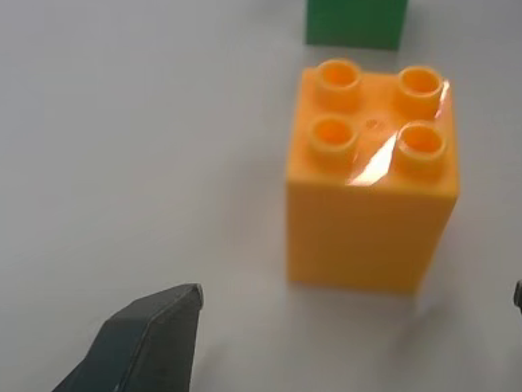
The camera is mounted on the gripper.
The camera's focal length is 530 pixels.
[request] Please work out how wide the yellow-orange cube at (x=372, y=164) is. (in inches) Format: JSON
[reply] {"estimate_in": 1.2}
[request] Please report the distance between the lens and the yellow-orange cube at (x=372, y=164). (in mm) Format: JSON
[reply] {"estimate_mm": 101}
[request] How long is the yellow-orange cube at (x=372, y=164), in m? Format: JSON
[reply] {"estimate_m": 0.046}
